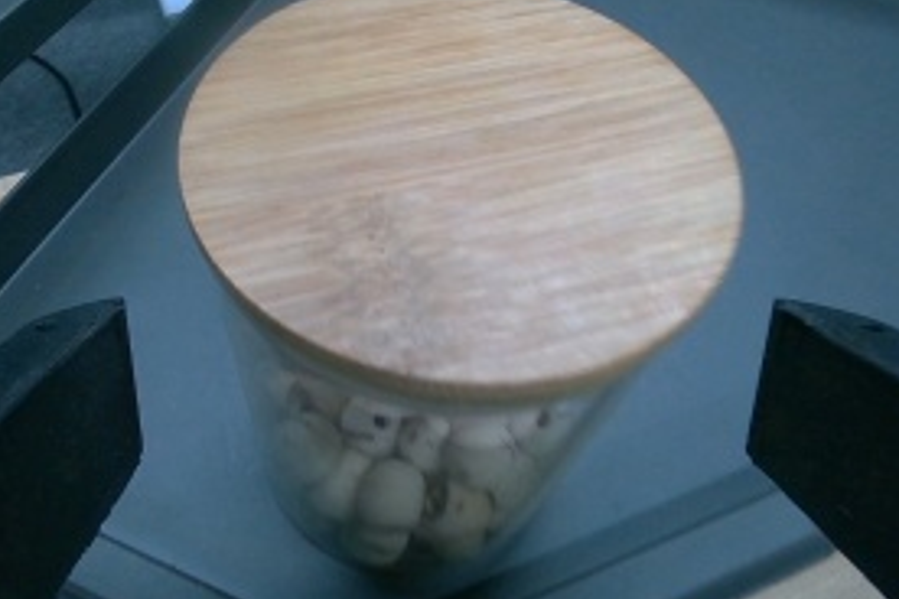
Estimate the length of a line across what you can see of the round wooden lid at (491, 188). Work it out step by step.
Real span: about 6.6 cm
Edges: (184, 188), (737, 188)
Span in pixels = 737 - 184 = 553 px
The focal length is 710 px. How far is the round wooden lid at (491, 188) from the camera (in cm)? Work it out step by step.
Distance = focal length * real span / span in pixels = 710 * 6.6 / 553 = 8.5 cm
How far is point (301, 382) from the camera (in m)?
0.085
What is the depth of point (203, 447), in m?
0.154
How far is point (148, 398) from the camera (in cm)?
16.0
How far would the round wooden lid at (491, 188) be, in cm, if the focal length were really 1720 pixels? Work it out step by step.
Distance = focal length * real span / span in pixels = 1720 * 6.6 / 553 = 20.5 cm
